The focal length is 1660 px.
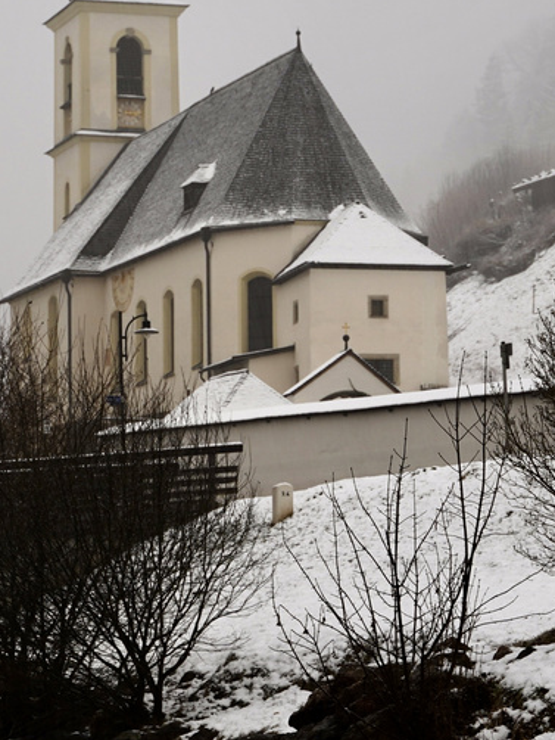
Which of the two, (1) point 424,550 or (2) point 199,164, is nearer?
(1) point 424,550

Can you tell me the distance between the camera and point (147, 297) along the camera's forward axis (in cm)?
5855

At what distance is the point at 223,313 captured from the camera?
168 feet

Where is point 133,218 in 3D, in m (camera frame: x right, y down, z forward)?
(-5.43, -5.67, 62.43)

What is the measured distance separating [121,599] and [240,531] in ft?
10.3

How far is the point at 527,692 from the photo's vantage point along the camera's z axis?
1736 centimetres

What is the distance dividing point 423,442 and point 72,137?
4120 centimetres

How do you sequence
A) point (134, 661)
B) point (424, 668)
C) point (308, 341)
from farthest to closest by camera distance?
point (308, 341) > point (134, 661) > point (424, 668)

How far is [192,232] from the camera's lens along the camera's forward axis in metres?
52.6

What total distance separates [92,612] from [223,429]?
12.4 meters

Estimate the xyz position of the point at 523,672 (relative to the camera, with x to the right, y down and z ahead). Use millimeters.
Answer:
(2638, 3248, 17790)

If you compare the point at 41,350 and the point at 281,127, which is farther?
the point at 41,350

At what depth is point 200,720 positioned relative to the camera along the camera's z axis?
71.3ft

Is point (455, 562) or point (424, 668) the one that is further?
point (455, 562)

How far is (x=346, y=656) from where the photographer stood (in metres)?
20.0

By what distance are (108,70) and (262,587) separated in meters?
47.6

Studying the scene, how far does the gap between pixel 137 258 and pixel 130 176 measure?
759cm

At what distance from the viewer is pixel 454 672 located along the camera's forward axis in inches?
714

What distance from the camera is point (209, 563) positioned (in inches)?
904

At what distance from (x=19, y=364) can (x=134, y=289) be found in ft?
107

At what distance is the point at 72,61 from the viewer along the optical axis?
71.9m

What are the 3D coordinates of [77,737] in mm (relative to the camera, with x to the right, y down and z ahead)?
(-2777, 5097, 22764)

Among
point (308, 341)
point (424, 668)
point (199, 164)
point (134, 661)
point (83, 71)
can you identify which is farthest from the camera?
point (83, 71)
